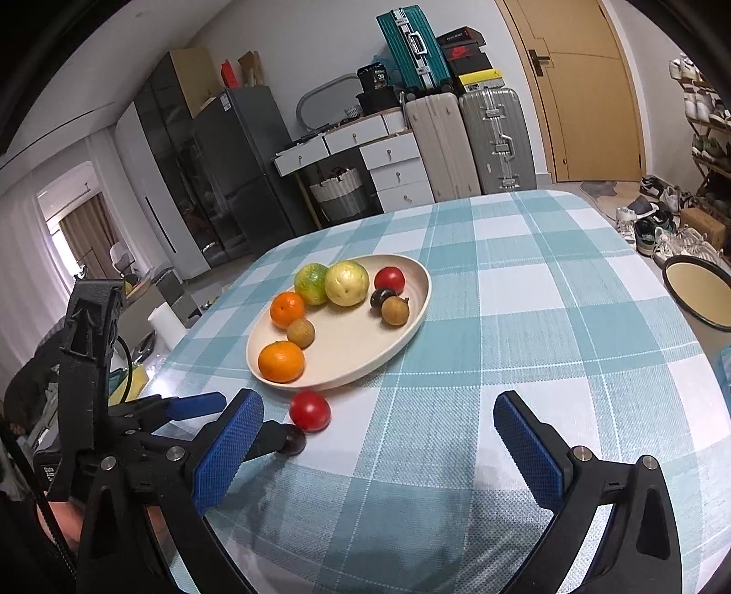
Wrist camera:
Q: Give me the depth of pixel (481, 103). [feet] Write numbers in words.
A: Four feet
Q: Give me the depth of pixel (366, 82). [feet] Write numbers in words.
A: Four feet
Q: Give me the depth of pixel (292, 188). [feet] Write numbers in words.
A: Seven feet
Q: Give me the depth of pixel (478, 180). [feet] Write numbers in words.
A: Five feet
